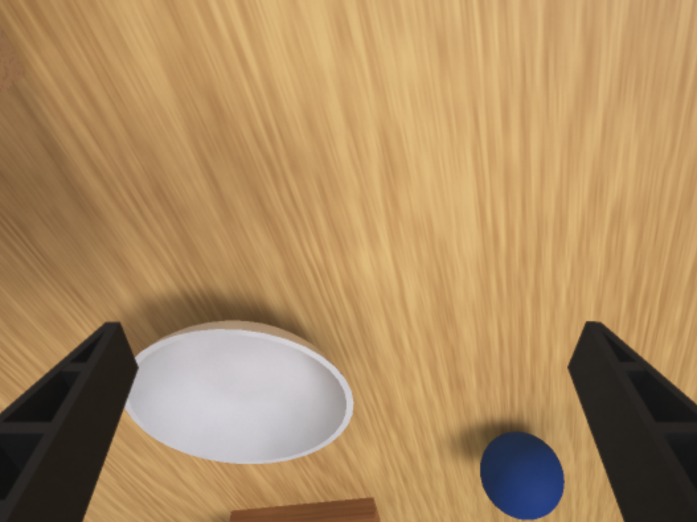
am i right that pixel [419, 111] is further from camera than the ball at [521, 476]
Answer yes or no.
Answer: No.
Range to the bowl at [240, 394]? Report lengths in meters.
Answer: 0.254
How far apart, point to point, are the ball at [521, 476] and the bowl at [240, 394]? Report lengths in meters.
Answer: 0.146
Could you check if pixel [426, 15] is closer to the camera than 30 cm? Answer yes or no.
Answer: Yes.
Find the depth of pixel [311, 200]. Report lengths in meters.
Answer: 0.183
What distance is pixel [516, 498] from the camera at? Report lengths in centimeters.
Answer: 25.5
